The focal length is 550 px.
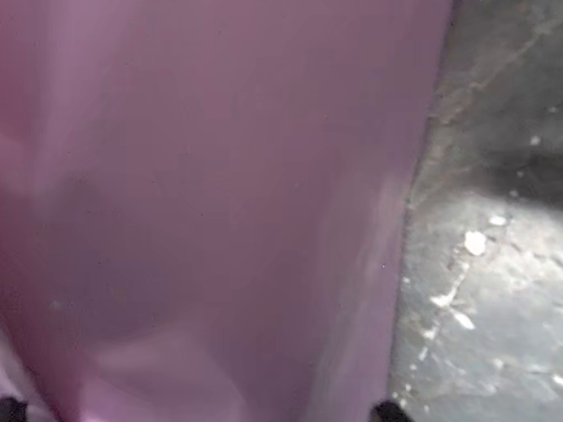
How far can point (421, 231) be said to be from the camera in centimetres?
13.5

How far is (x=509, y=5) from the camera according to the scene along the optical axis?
0.340ft

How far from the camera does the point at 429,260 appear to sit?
0.138 meters

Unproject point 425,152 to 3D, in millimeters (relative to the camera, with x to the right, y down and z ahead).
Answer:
(30, -13, 126)

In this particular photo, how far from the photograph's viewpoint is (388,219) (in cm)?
13.5

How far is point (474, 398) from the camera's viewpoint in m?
0.151

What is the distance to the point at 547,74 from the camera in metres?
0.107

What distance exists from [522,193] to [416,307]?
0.040 metres

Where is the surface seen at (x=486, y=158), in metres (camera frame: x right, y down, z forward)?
(0.041, -0.011, 0.120)

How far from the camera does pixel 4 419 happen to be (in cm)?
9.0

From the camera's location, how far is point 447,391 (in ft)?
0.505

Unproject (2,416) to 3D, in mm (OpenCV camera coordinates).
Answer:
(-46, 31, 89)

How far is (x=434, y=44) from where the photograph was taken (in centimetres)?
11.3
